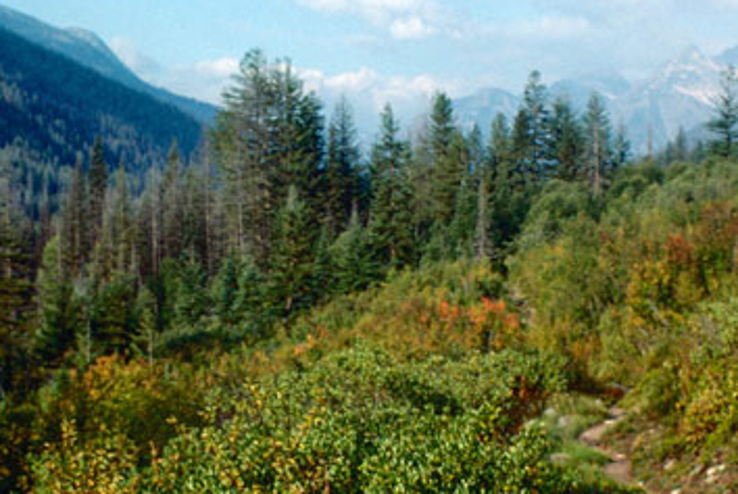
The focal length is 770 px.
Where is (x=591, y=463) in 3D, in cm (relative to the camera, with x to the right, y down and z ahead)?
(287, 281, 1007)

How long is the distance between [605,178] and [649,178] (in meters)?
18.7

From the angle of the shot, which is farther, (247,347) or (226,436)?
(247,347)

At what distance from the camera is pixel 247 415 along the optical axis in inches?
351

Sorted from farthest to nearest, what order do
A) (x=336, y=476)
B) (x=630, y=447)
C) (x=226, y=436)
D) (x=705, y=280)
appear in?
(x=705, y=280), (x=630, y=447), (x=226, y=436), (x=336, y=476)

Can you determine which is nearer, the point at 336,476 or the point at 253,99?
the point at 336,476

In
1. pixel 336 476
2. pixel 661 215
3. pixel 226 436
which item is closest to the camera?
pixel 336 476

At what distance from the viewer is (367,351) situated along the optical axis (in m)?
12.9

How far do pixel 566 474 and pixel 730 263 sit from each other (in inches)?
359

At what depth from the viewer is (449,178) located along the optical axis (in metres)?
55.6

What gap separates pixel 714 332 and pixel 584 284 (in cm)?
680

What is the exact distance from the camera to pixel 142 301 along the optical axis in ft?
154

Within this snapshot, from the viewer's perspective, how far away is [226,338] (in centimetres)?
3671

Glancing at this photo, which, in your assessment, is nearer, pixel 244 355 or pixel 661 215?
pixel 661 215

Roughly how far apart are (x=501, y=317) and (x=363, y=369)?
827 centimetres

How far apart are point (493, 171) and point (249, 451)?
53.8 metres

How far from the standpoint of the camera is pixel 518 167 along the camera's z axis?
62162 mm

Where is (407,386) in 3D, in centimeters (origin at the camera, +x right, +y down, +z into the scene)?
(50, 183, 1014)

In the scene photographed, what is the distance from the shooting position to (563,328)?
16148mm

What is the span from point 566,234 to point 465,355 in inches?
521

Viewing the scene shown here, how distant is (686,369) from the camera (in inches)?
427

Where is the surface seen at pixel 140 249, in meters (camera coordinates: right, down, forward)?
(-20.87, 0.18, 69.64)

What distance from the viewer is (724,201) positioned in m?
19.7
